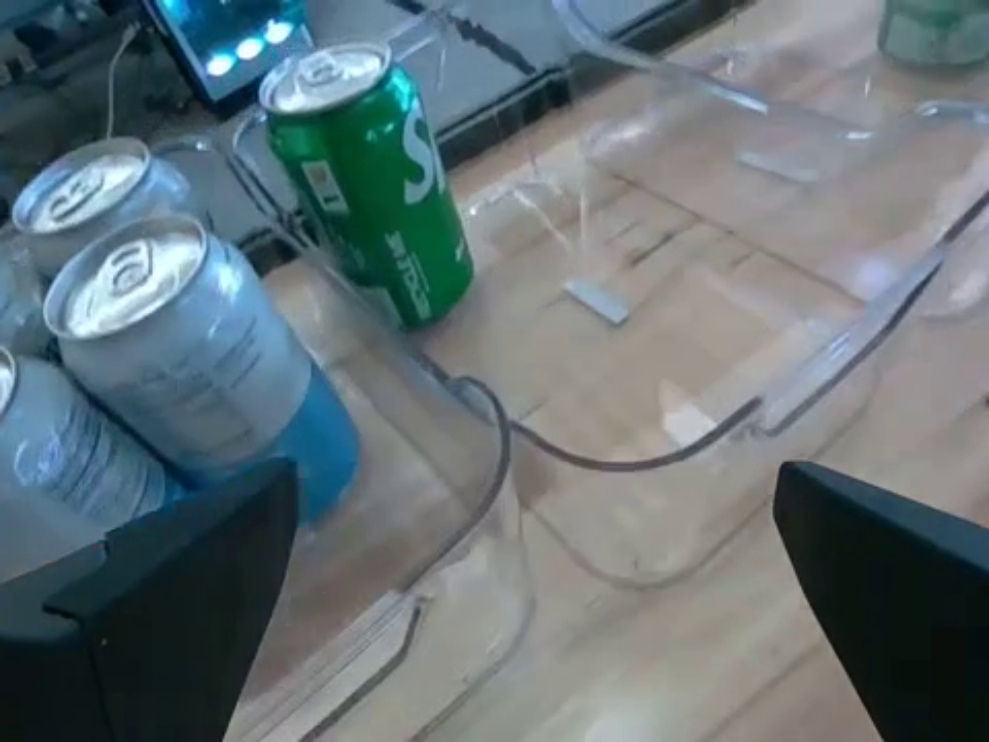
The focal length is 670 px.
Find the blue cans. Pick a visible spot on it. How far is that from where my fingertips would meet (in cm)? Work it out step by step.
Where the fingertips would meet: pixel (538, 494), depth ≈ 11.0 cm
Blue cans: pixel (120, 382), depth ≈ 20.1 cm
Ahead = object depth - fingertip depth = 20.1 - 11.0 = 9.1 cm
Right of the fingertips ≈ -11.8 cm
Down from the fingertips ≈ -1.8 cm
Distance = √(ahead² + right² + down²) = √(9.1² + (-11.8)² + (-1.8)²) = 15.0 cm
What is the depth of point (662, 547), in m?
0.248
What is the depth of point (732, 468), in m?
0.260
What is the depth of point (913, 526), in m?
0.079
